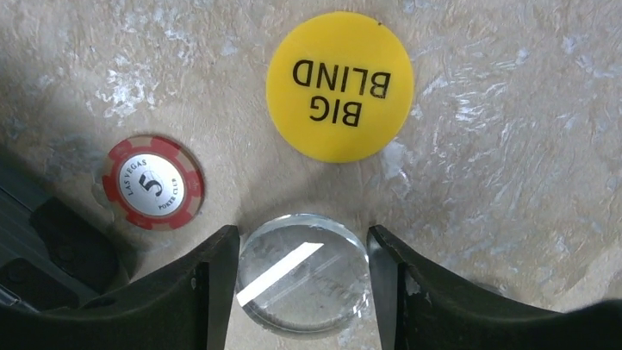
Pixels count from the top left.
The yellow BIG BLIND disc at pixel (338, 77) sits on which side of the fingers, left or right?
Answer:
Right, as far as I can tell.
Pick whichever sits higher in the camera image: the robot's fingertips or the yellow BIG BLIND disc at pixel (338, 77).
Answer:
In the camera image, the yellow BIG BLIND disc at pixel (338, 77) appears higher than the robot's fingertips.
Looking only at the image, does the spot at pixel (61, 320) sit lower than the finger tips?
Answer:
Yes.
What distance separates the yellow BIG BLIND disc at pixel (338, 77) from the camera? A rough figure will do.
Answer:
I'd say 12 cm.
